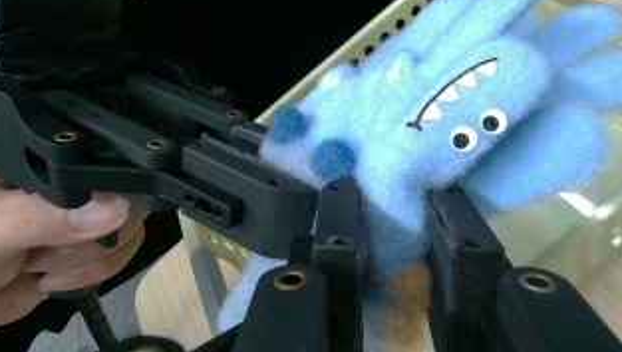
From the lens, the spot at (356,181) is about 0.095 metres away.
The real-world distance between the spot at (148,193) and the spot at (90,181) is approximately 0.015 metres.
From the lens, the spot at (34,150) is about 0.122 metres away.
Along the camera's viewing axis, the spot at (148,193) is 0.128 metres out.
